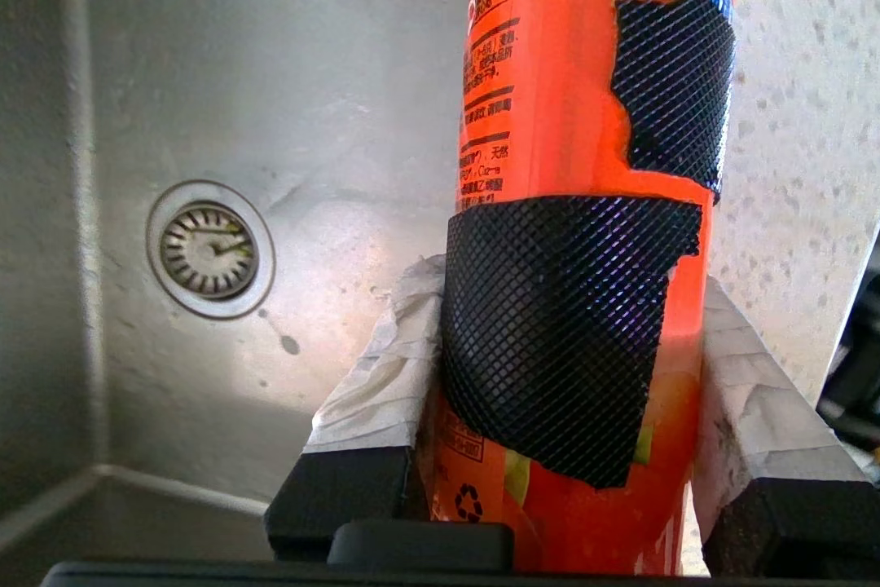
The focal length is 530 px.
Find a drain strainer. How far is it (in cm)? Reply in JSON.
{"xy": [211, 253], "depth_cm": 43.3}
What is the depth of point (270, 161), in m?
0.41
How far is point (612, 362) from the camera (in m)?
0.10
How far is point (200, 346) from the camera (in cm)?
45.5
